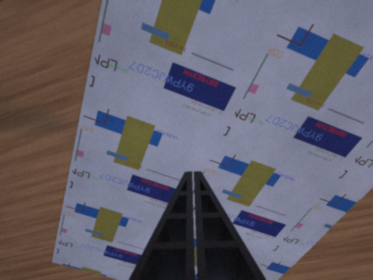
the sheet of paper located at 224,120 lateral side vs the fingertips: Right.
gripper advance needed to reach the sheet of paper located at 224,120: 1.5 inches.
